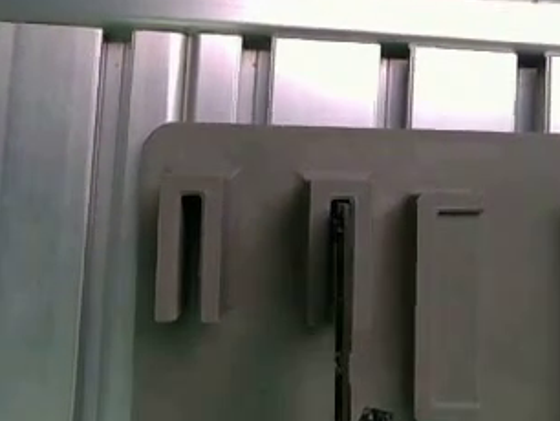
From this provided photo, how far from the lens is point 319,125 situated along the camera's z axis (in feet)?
0.662

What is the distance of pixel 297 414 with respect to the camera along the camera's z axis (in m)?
0.200

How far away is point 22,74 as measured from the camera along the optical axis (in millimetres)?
199

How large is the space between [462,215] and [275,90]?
6.1 centimetres

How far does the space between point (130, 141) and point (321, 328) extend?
0.239 feet

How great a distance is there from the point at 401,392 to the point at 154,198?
85 mm

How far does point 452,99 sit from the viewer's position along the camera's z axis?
20.3 cm

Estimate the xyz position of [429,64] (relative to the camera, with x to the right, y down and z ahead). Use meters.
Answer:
(0.042, -0.041, 0.203)

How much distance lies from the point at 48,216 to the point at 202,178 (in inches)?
2.08

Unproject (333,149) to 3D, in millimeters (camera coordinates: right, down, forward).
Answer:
(15, -17, 197)

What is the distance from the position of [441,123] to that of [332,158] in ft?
0.110

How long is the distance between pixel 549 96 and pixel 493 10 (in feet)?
0.097

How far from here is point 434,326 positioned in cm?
19.0

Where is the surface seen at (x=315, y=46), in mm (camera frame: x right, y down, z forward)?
(10, -46, 201)

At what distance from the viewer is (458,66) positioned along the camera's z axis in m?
0.203

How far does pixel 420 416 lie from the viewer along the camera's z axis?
0.188 m

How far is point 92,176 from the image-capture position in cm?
20.1

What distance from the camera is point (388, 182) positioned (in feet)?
0.648
